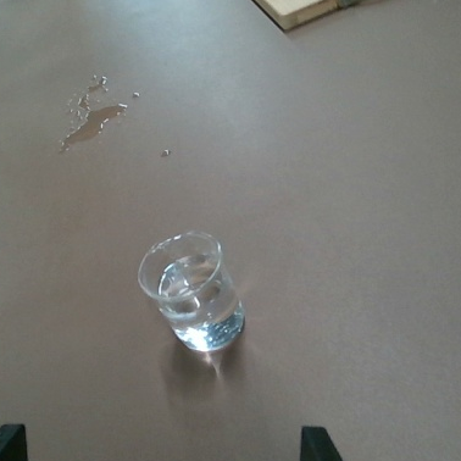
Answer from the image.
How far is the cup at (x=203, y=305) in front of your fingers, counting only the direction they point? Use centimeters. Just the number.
9.3
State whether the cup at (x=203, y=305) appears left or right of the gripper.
right
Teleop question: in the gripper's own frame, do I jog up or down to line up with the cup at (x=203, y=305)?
up
